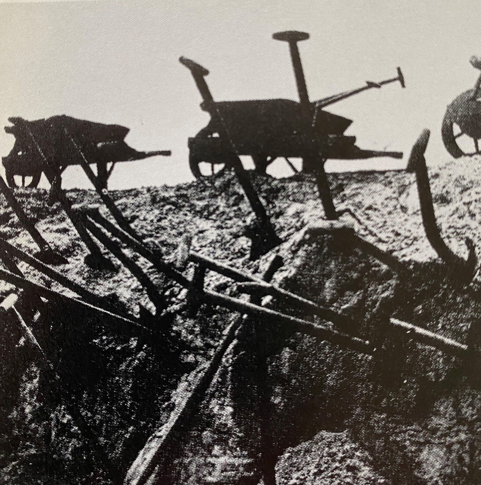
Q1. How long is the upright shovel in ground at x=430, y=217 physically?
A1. ~0.91 meters.

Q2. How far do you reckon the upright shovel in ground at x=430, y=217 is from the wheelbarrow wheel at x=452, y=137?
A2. ~0.57 meters.

